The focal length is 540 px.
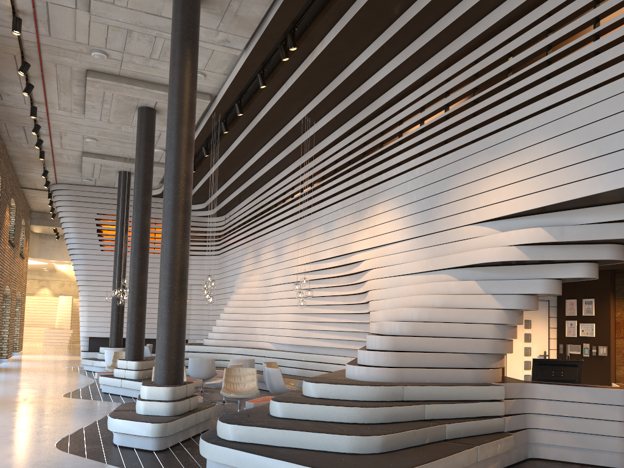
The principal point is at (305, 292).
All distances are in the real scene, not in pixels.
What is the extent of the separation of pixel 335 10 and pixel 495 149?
310 centimetres

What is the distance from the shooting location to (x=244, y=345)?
46.8 feet

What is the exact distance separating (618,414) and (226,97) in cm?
854

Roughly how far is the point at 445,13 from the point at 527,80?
63.6 inches

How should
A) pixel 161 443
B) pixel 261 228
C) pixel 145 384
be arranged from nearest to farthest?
pixel 161 443 → pixel 145 384 → pixel 261 228

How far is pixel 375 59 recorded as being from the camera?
8.14 meters

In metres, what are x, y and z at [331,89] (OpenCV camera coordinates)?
(0.45, -3.49, 9.28)

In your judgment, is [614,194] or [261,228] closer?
[614,194]

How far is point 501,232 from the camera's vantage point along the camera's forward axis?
646 centimetres

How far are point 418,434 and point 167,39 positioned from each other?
739cm

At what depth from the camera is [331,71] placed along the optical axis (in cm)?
896

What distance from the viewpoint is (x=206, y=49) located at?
9109 millimetres

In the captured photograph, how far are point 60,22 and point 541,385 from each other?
8777 mm

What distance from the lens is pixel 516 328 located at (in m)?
6.67

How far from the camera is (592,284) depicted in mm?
8456

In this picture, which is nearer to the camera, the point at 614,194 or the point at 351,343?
the point at 614,194

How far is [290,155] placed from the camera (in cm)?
1228

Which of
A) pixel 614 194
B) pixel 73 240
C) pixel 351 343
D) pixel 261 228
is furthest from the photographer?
pixel 73 240

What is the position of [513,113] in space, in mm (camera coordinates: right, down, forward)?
(2414, -2082, 6246)

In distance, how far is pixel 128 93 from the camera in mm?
10643

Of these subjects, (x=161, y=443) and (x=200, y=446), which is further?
(x=161, y=443)

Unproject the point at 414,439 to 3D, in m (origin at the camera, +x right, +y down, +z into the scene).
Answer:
(1.06, 1.44, 5.25)

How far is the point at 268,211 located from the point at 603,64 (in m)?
10.2
